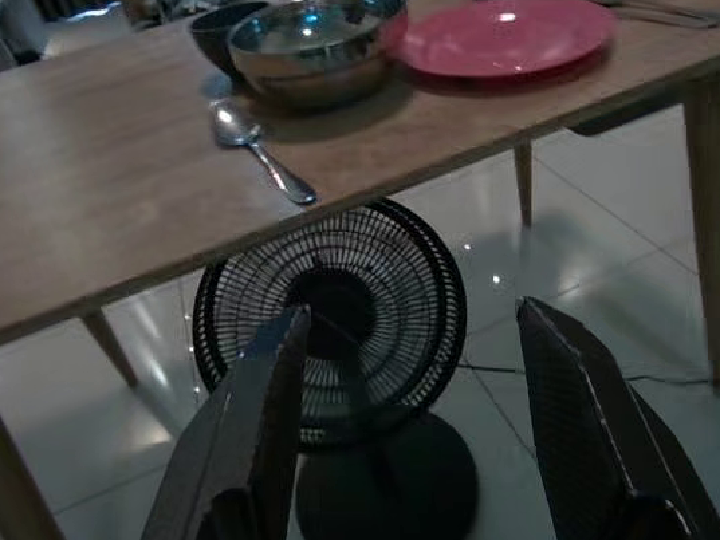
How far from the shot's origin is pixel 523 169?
3.952ft

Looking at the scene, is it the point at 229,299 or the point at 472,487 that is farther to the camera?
the point at 472,487

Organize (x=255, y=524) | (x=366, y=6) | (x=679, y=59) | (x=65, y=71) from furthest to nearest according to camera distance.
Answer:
(x=65, y=71), (x=366, y=6), (x=679, y=59), (x=255, y=524)

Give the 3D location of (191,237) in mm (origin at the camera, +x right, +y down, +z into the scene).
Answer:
(-110, -21, 356)

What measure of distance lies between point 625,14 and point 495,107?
0.730 ft

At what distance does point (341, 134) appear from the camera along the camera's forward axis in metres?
0.426

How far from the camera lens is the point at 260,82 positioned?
484 millimetres

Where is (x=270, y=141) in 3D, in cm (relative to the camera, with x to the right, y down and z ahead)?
(-7.3, -10.5, 44.0)

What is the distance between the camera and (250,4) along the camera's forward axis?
1.991ft

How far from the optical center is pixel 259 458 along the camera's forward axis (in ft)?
0.228

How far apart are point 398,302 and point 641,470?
23.11 inches

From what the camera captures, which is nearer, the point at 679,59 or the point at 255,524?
the point at 255,524

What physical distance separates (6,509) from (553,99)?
24.10 inches

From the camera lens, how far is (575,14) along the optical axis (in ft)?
1.629

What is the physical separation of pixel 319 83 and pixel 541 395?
0.408 metres

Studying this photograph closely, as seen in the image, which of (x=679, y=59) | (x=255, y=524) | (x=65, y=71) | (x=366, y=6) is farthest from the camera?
(x=65, y=71)

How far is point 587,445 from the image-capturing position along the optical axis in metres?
0.076

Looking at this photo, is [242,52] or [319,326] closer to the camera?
[242,52]

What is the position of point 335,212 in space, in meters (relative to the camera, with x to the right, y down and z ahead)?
(-0.016, -0.038, 0.362)

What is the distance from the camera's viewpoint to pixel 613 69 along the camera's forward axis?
0.429 meters

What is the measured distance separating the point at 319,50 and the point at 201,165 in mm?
133

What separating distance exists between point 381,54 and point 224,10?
255mm

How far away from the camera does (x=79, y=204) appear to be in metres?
0.418
